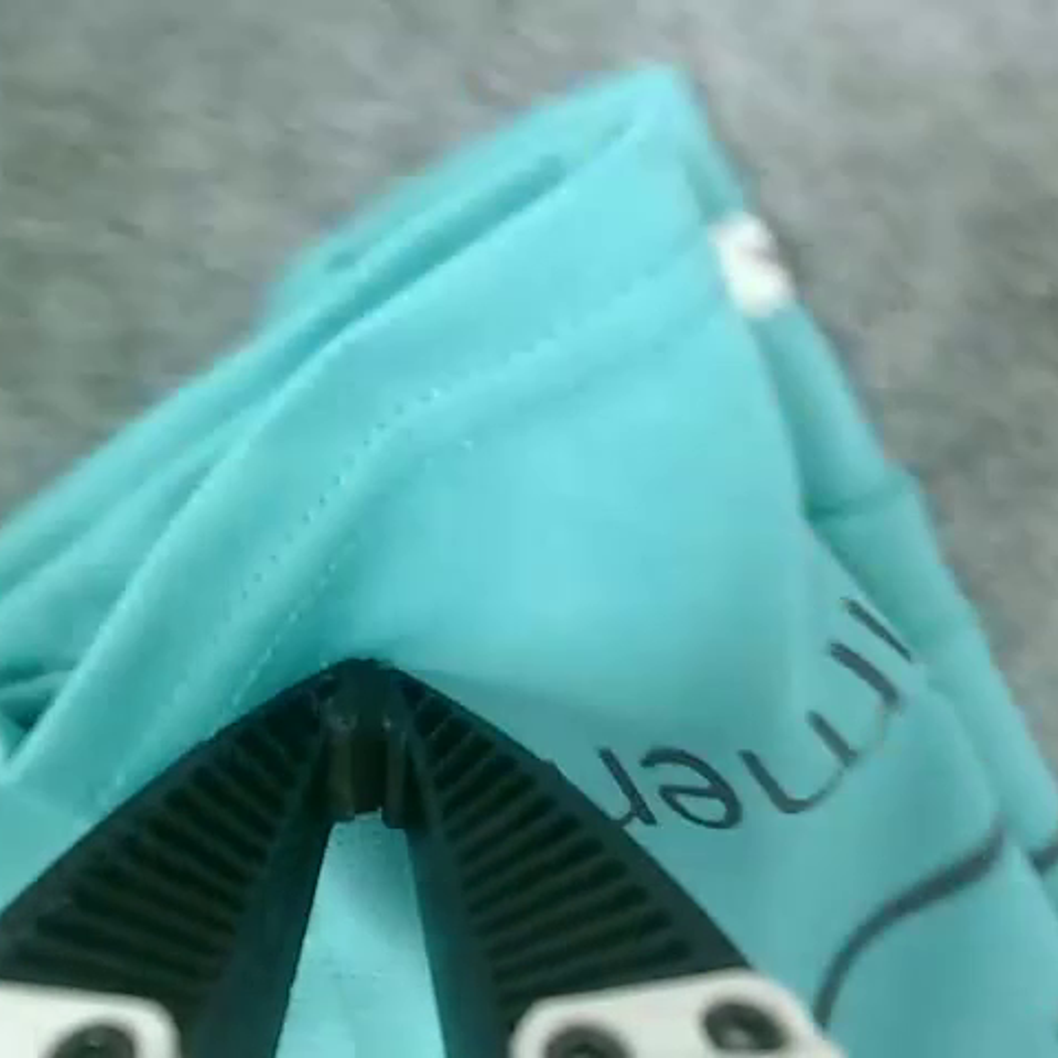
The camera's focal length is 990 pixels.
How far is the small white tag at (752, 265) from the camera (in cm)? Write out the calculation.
Physical span ≈ 1.2 cm
Opposite edges: (731, 216), (772, 311)
Apparent span = sqrt((772 - 731)^2 + (311 - 216)^2) = 103 px
Distance = focal length * physical span / apparent span = 990 * 1.2 / 103 = 11.5 cm
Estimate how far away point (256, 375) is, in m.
0.120
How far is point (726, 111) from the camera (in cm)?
12.1
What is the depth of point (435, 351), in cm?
11.6
